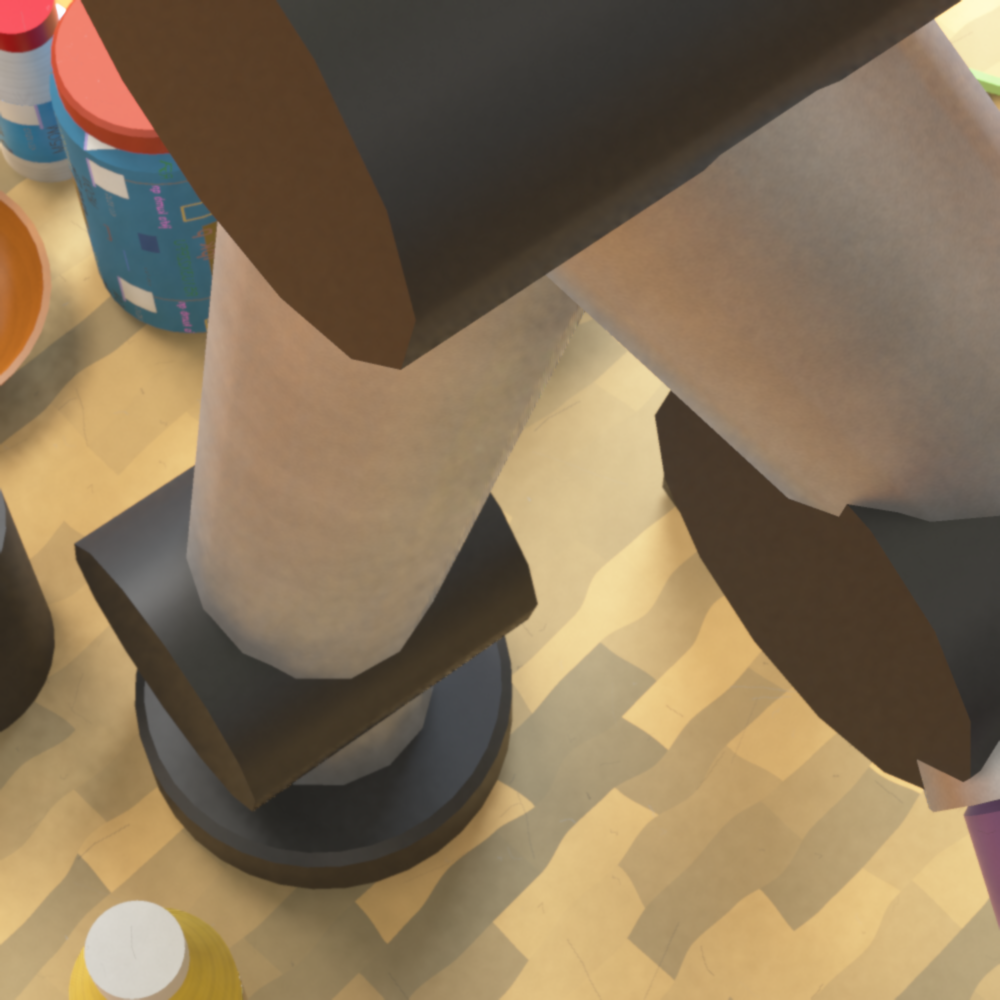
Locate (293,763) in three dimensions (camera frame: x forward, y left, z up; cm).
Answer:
(85.3, 6.6, -8.4)

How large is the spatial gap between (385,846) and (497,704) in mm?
66

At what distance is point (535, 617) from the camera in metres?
1.016

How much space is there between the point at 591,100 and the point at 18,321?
0.715 metres

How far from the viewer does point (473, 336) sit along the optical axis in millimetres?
501

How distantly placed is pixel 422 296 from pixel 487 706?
598 millimetres

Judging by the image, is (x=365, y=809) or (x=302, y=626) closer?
(x=302, y=626)

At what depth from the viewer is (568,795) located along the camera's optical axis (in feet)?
3.238

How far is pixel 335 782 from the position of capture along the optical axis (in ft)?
3.115

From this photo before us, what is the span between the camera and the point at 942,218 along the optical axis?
457 millimetres

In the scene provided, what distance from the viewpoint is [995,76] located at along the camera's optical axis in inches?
43.64

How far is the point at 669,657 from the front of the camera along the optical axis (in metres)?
1.009

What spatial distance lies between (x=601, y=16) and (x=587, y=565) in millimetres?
666

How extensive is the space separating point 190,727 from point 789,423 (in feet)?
1.435

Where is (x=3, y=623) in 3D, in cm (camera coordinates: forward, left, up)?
(93.6, 17.3, -4.3)

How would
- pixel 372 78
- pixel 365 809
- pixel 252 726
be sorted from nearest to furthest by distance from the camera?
1. pixel 372 78
2. pixel 252 726
3. pixel 365 809

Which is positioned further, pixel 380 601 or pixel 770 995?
pixel 770 995

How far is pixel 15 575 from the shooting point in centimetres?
93.3

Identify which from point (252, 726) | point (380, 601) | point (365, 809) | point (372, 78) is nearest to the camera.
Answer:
point (372, 78)

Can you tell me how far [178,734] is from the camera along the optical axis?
3.150 ft

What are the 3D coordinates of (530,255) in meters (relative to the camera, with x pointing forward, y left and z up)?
(0.388, -0.004, 0.035)

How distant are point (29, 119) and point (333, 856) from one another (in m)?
0.322
